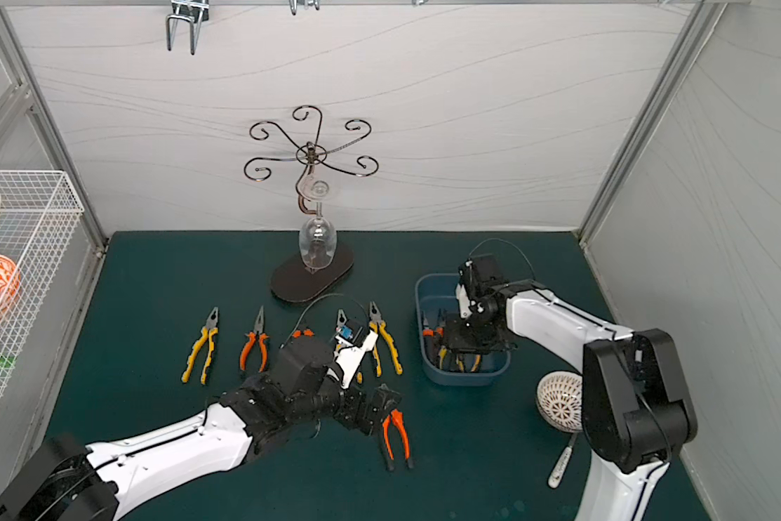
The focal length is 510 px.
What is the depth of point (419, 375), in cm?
100.1
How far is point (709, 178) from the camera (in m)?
0.889
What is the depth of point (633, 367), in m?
0.570
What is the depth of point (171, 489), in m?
0.529
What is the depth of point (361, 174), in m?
0.886
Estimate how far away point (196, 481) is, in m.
0.553
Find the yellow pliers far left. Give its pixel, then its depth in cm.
(209, 333), 104.3 cm
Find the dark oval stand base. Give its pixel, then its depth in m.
(294, 284), 1.120 m
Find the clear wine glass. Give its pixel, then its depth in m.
(316, 242), 0.977 m
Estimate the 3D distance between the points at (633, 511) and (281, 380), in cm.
43.5
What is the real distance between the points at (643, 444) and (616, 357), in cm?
9.1
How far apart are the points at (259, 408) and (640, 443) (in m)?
0.418
